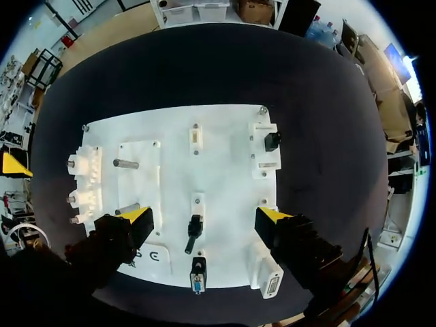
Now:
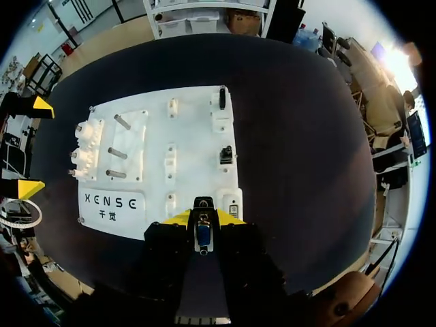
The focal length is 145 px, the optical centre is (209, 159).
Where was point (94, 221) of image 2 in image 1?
hidden
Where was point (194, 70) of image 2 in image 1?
[220, 77]
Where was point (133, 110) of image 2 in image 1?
[141, 139]
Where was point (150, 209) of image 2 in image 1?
[175, 261]
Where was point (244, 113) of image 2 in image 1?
[287, 148]
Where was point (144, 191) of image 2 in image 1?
[166, 245]
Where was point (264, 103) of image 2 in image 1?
[308, 133]
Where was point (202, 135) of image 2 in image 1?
[238, 181]
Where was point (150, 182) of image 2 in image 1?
[174, 236]
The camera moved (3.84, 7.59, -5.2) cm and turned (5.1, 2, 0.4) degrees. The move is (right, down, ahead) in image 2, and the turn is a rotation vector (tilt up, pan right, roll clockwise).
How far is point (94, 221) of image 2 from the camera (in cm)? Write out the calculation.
Same point in image 1: hidden, so can't triangulate
Depth by eye: about 18.1 cm
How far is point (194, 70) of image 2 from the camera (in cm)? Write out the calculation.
Same point in image 1: (220, 77)
Lens distortion: too large to triangulate
Depth by eye: about 24.8 cm
